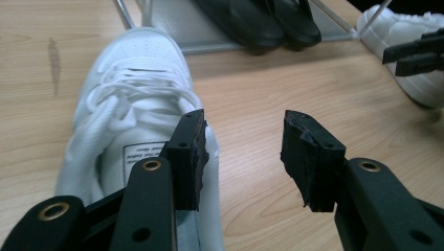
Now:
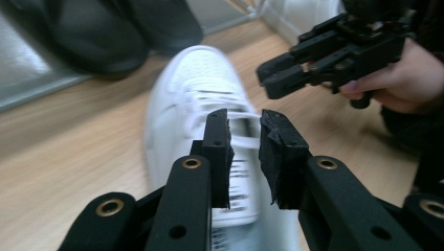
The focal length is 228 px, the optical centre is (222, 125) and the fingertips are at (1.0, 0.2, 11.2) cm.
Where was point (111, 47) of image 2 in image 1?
[261, 30]
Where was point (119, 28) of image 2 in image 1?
[267, 20]
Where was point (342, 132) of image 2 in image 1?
[438, 137]
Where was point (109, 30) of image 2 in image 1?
[260, 20]
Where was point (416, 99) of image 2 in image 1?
out of view
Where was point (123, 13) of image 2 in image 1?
[270, 11]
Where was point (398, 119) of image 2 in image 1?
out of view
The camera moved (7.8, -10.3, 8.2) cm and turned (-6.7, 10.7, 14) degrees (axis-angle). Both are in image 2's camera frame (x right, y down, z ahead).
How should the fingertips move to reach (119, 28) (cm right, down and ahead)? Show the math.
Same point in image 1: (267, 20)
Lens distortion: small
Without the rotation = (267, 20) rotated by (6.7, -10.7, -14) degrees = (194, -16)
Parallax in x = 194 − 119 = 75 px
Pixels from centre = 194 − 222 = -28 px
Depth = (focal length × move right − pixels from centre × move ahead) / parallax = (228 × 7.8 − (-28) × 8.2) / 75 = (1778.4 − (-229.6)) / 75 = 2008 / 75 = 26.8 cm
Right of the camera = (x − centre x) × depth / focal length = (119 − 222) × 26.8 / 228 = -12.1 cm
Down from the camera = (y − centre y) × depth / focal length = (28 − 125) × 26.8 / 228 = -11.4 cm
From the fingertips = (right, down, depth) − fingertips = (-12.1, -11.4, 26.8) − (1.0, 0.2, 11.2) = (-13.1, -11.6, 15.6) cm
Between the fingers? no
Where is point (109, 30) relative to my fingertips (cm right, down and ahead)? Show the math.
Same point in image 1: (260, 20)
Lens distortion: small
Without the rotation = (260, 20) rotated by (6.7, -10.7, -14) degrees = (187, -15)
Parallax in x = 187 − 109 = 78 px
Pixels from centre = 187 − 222 = -35 px
Depth = (focal length × move right − pixels from centre × move ahead) / parallax = (228 × 7.8 − (-35) × 8.2) / 78 = (1778.4 − (-287)) / 78 = 2065.4 / 78 = 26.5 cm
Right of the camera = (x − centre x) × depth / focal length = (109 − 222) × 26.5 / 228 = -13.1 cm
Down from the camera = (y − centre y) × depth / focal length = (30 − 125) × 26.5 / 228 = -11.0 cm
From the fingertips = (right, down, depth) − fingertips = (-13.1, -11.0, 26.5) − (1.0, 0.2, 11.2) = (-14.1, -11.2, 15.3) cm
Between the fingers? no
